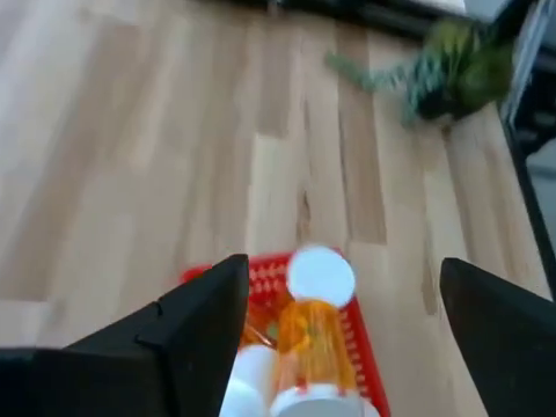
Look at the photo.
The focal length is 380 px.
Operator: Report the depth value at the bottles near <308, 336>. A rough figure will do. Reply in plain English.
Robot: About 20 cm from the camera.
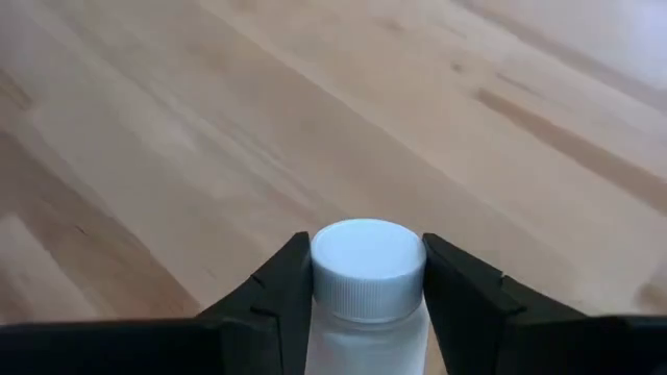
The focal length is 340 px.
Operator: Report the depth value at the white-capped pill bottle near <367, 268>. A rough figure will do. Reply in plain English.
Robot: About 9 cm from the camera.
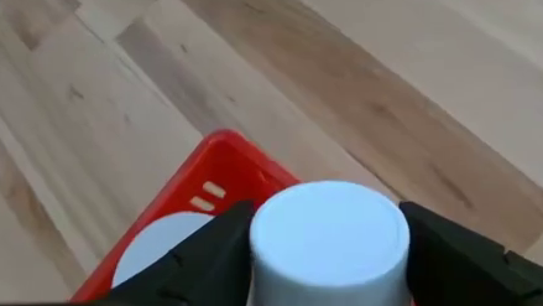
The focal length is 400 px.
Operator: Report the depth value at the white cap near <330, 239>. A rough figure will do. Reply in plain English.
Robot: About 8 cm from the camera.
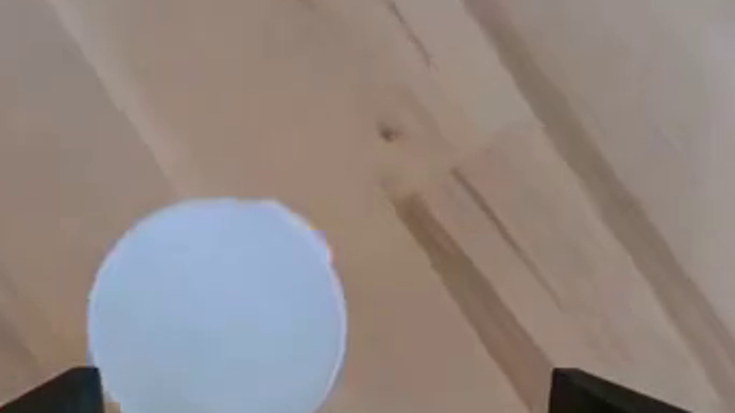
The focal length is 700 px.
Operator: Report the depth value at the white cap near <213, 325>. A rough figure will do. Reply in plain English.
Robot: About 12 cm from the camera.
